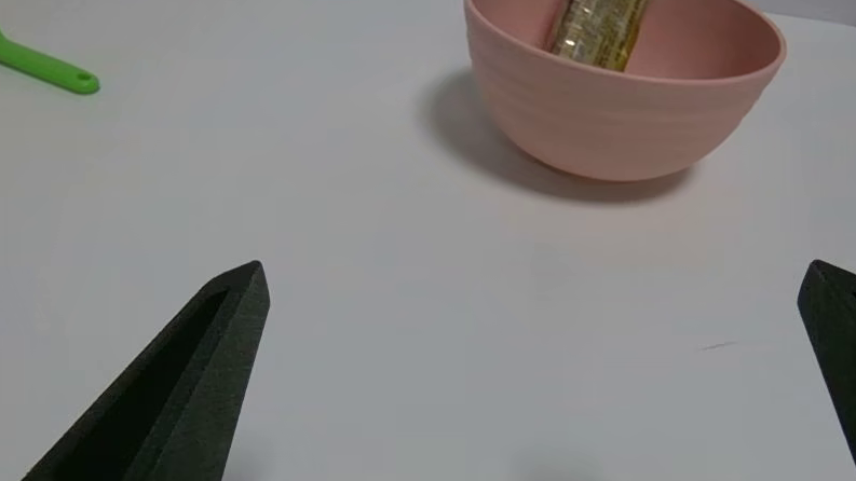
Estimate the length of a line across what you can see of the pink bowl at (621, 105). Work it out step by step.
True size ≈ 12.7 cm
Edges: (469, 51), (758, 96)
Apparent size = √((758 − 469)² + (96 − 51)²) = 292 px
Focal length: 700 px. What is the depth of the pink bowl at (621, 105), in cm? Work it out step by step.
Depth = focal length × true size / apparent size = 700 × 12.7 / 292 = 30.4 cm
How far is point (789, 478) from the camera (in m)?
0.23
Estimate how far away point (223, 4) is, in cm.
47.0
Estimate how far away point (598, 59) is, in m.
0.33
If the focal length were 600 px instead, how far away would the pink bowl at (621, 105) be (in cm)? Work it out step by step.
Depth = focal length × true size / apparent size = 600 × 12.7 / 292 = 26.1 cm
